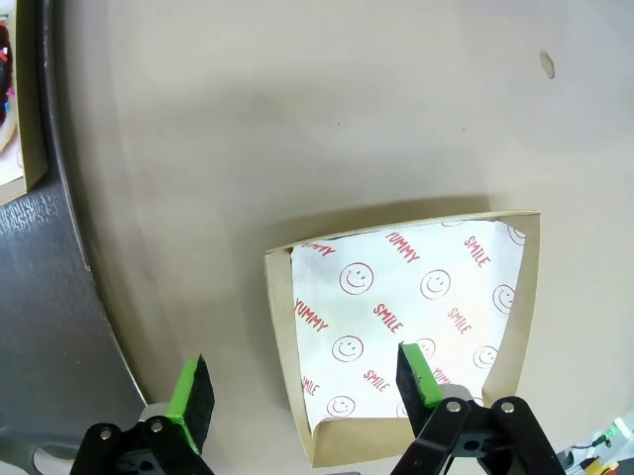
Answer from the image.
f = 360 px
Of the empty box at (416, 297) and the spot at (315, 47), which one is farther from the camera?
The empty box at (416, 297).
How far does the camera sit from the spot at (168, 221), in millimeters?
~168 mm.
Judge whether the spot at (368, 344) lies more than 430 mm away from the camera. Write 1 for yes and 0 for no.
0
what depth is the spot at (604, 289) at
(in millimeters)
~201 mm.
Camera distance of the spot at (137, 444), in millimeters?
~82 mm.
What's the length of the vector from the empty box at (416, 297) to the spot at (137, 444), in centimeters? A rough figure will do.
~15 cm.
